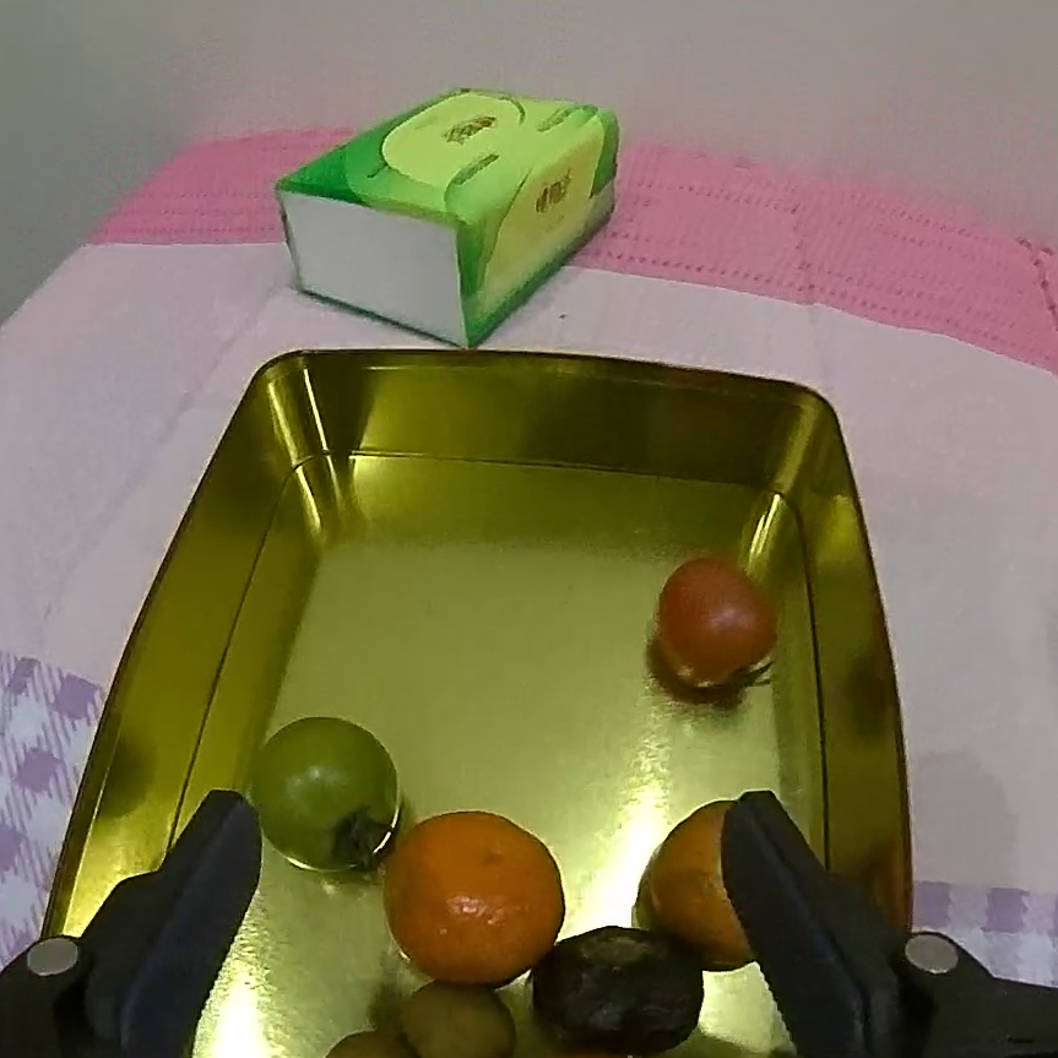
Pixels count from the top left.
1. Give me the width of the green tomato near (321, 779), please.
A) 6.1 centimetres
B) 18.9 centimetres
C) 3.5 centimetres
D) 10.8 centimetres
C)
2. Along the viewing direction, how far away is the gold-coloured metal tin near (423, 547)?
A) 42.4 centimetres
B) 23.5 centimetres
B)
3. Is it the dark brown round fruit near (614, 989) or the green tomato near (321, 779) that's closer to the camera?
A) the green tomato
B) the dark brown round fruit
B)
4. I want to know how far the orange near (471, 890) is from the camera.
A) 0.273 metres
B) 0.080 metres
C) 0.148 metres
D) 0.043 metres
C)
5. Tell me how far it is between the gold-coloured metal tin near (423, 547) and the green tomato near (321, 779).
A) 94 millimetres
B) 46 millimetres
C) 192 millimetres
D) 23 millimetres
A)
